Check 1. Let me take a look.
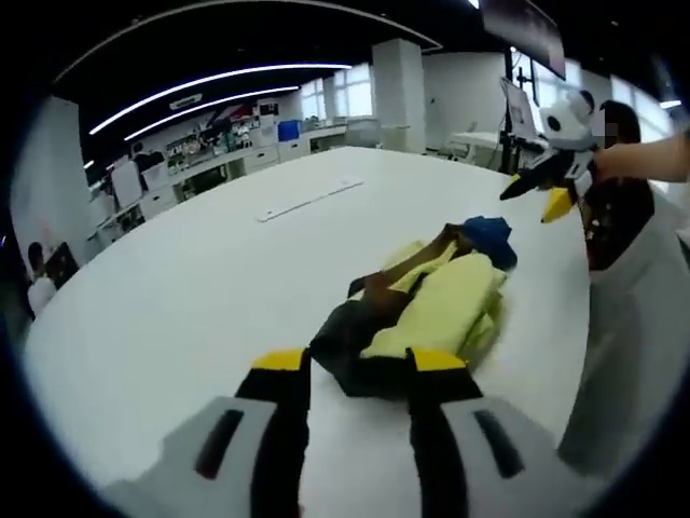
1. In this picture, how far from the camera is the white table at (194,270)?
around 13.2 inches
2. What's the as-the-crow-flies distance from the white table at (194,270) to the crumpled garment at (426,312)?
around 15.1 inches
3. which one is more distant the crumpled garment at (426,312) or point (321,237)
point (321,237)
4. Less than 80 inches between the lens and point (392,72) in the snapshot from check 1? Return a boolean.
false
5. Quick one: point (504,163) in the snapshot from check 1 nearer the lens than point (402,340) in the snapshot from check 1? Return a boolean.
false
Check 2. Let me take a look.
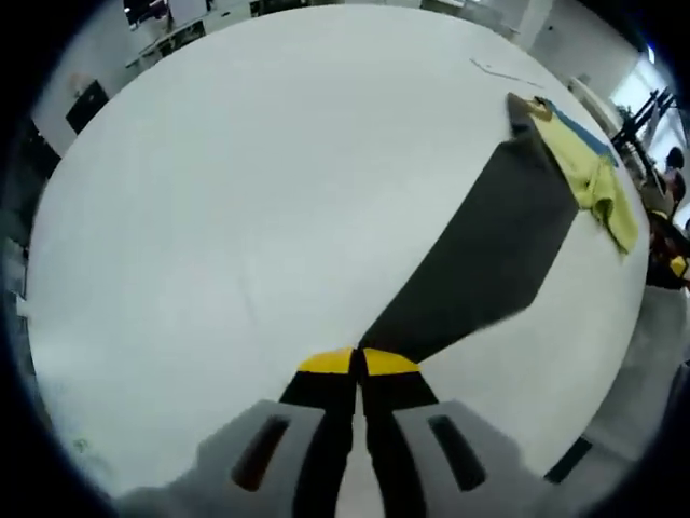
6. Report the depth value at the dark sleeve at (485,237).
around 6.2 inches
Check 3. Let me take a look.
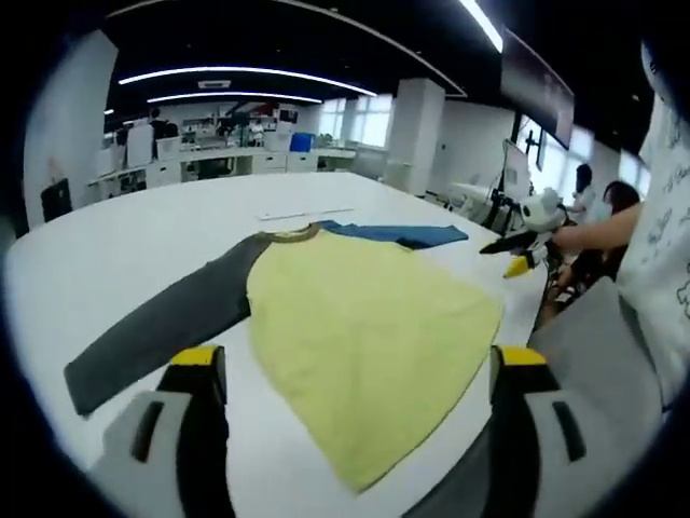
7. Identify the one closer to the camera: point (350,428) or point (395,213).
point (350,428)
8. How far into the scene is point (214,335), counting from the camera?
around 8.5 inches
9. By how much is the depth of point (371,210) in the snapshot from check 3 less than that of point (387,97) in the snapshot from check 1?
118.6 inches
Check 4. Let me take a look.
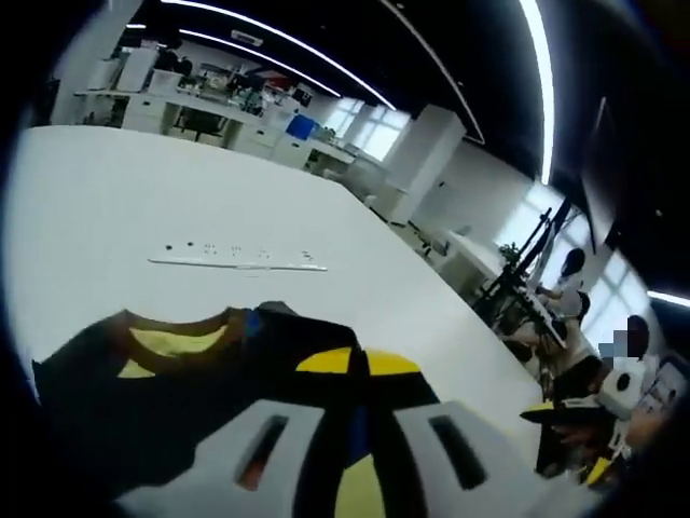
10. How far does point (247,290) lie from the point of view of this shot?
around 10.1 inches
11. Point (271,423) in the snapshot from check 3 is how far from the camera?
around 5.8 inches
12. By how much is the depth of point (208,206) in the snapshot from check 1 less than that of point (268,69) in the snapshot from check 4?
141.7 inches
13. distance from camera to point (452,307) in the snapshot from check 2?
around 5.5 inches
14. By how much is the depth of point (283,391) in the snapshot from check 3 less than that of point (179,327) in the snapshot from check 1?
1.8 inches
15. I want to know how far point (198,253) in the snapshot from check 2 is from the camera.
around 5.7 inches
